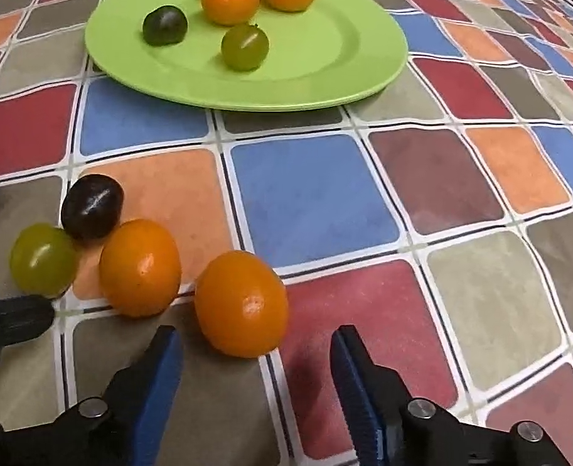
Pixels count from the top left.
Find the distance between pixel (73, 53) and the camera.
222 millimetres
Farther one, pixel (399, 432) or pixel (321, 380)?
pixel (321, 380)
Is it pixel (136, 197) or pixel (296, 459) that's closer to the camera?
pixel (296, 459)
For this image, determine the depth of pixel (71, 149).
175 millimetres
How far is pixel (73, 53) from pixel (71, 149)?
103 millimetres
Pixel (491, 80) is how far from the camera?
278 millimetres
